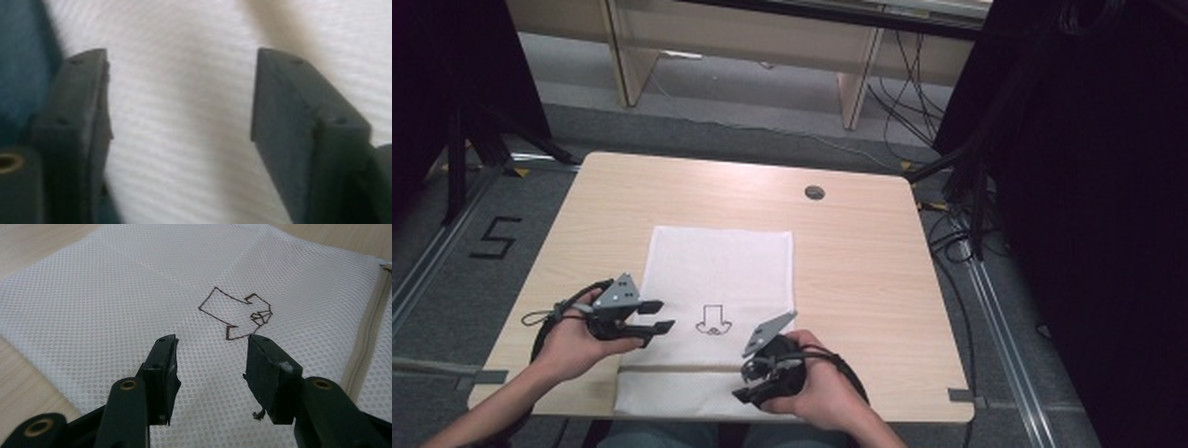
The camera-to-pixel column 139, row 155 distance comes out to 16.6 cm.
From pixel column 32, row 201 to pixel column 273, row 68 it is 5.6 cm.
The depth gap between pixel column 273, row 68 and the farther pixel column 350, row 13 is 7.7 cm.
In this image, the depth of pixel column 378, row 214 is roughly 6.8 cm.
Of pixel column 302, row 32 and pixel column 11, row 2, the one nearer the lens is pixel column 302, row 32.
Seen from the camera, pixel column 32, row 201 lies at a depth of 6.0 cm.
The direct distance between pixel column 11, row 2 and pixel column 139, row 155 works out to 12.5 cm.
